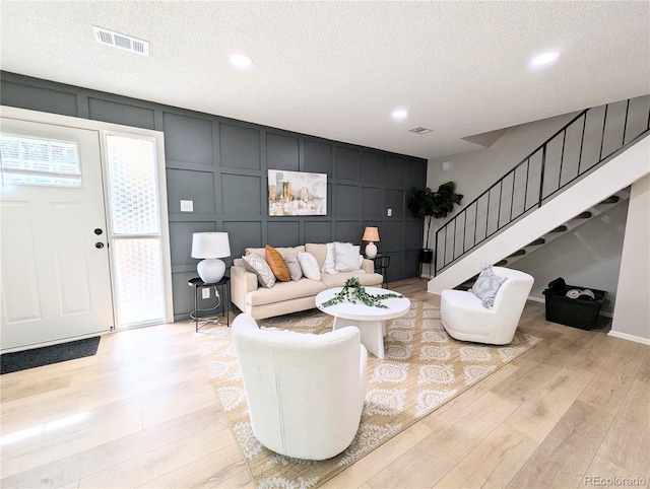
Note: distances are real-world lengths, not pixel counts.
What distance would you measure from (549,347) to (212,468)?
318 cm

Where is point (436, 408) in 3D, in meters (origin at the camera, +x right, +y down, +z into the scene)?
(0.76, 1.13, 1.85)

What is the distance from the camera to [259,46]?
6.41 ft

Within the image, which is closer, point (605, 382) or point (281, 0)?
point (281, 0)

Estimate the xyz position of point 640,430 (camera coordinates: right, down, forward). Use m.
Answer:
(1.94, 1.15, 1.66)

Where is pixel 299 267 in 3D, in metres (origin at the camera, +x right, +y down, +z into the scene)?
(-0.35, 0.31, 3.66)

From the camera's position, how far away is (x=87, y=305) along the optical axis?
9.42 ft

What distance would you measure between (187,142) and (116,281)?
1785 mm

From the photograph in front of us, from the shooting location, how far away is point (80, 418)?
1.76 metres

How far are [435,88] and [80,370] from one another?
4.06 metres

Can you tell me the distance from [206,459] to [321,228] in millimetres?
3445

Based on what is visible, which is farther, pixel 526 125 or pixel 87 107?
pixel 526 125

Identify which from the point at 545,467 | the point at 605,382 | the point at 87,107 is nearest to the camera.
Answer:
the point at 545,467

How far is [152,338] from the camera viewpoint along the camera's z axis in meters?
2.89

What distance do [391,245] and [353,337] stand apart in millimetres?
4433

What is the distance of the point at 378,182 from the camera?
5152 millimetres

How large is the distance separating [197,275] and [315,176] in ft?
7.45

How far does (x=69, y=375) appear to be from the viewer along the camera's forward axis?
7.24ft

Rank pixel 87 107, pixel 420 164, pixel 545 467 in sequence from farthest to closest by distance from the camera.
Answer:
pixel 420 164 → pixel 87 107 → pixel 545 467

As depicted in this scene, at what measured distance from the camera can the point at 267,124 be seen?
369 cm

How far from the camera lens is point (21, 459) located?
57.5 inches

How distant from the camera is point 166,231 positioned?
3.19 metres

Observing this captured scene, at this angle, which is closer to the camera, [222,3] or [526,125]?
[222,3]
